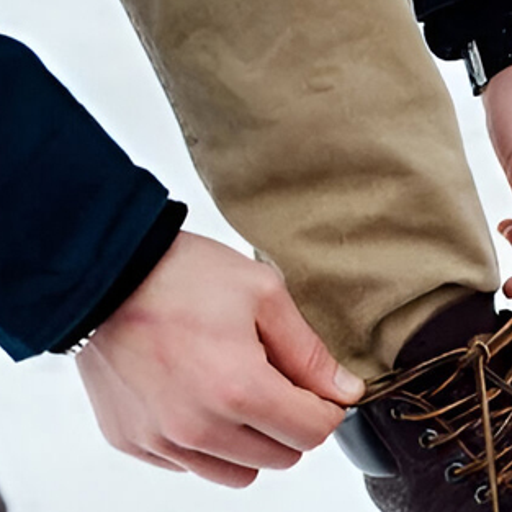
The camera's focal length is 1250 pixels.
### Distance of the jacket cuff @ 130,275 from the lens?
57.0 centimeters

